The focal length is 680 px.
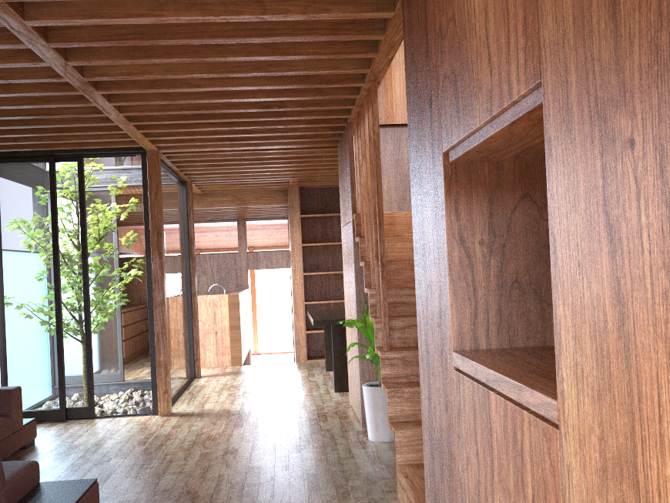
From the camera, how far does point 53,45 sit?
3.18m

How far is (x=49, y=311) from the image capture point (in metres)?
5.83

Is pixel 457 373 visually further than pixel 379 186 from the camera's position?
No

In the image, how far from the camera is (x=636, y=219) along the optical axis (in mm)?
1027

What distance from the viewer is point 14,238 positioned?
19.1 ft

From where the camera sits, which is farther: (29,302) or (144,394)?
(144,394)

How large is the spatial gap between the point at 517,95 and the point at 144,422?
4.89 metres

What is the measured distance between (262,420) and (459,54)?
413 centimetres

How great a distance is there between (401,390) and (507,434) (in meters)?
2.06

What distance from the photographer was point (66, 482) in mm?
3407

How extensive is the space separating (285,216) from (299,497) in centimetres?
807

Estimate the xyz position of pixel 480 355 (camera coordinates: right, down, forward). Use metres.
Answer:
(0.44, 0.32, 2.07)

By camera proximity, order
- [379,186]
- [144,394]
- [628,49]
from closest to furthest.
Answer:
[628,49] → [379,186] → [144,394]

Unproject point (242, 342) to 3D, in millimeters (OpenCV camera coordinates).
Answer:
(-1226, 1201, 8986)

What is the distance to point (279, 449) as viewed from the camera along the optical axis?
4568 millimetres

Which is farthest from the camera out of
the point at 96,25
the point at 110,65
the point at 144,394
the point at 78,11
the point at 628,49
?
the point at 144,394

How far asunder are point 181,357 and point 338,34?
4.73m

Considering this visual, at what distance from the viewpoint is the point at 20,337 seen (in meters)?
5.80

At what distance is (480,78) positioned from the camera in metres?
1.77

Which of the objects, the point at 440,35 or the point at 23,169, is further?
the point at 23,169

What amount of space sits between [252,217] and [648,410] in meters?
10.4

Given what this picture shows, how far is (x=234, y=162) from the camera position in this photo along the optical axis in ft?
22.1

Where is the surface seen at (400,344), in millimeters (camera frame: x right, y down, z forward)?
(393, 564, 4123)
